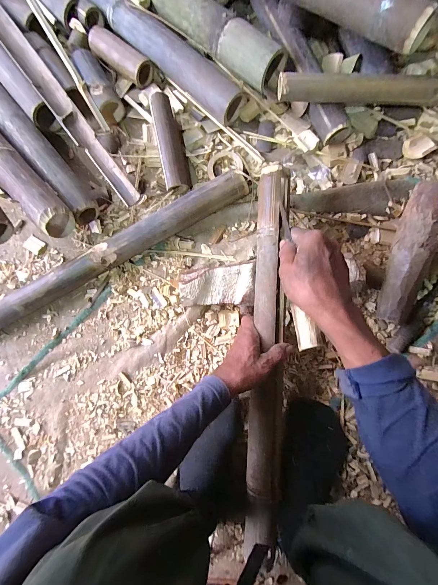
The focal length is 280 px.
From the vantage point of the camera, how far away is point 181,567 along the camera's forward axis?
212mm

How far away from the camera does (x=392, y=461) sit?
0.278 meters

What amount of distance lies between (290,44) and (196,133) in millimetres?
241

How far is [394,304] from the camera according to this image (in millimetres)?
478

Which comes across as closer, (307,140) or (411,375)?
(411,375)

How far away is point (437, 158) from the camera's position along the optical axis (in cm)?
53.7

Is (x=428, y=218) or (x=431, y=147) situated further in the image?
(x=431, y=147)

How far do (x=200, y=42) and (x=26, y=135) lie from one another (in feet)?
1.314

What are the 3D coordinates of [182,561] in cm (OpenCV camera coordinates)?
(-2.9, 21.2, 21.8)

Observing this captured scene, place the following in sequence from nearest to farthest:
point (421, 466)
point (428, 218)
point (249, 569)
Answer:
point (421, 466) → point (249, 569) → point (428, 218)

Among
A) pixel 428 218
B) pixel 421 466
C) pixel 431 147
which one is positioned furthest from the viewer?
pixel 431 147

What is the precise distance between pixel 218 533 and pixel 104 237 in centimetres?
60.7

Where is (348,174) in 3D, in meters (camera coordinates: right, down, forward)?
(0.253, -0.230, 0.540)

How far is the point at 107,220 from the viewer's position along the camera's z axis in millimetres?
593

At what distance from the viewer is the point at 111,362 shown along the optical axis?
55.8cm

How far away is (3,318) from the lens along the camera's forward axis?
548 mm

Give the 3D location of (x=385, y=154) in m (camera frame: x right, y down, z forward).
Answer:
(0.331, -0.274, 0.548)

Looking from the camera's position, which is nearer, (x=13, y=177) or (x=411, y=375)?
(x=411, y=375)

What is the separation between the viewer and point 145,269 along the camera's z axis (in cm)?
57.0

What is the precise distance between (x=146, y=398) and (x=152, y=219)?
0.346 metres

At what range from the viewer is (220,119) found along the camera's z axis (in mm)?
557

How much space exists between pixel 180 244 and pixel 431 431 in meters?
0.475

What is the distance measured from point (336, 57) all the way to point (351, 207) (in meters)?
0.316
